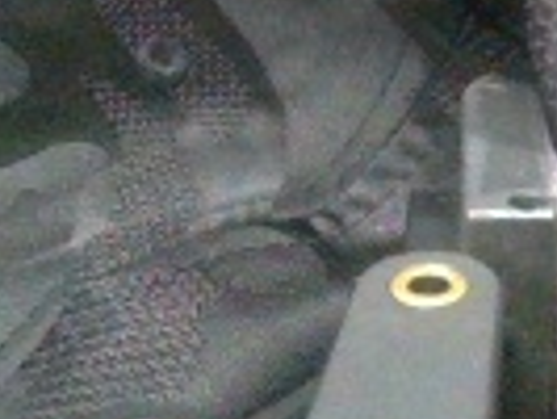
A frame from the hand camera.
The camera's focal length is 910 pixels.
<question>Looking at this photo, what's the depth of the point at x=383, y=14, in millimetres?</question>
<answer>About 120 mm.</answer>
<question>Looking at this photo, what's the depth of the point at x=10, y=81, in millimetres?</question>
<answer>About 131 mm.</answer>
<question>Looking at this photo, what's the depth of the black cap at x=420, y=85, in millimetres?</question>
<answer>About 118 mm.</answer>
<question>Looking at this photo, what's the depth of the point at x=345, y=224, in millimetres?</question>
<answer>About 111 mm.</answer>
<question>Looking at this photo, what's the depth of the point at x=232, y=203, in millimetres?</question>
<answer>About 118 mm.</answer>
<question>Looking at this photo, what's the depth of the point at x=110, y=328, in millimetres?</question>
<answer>About 101 mm.</answer>
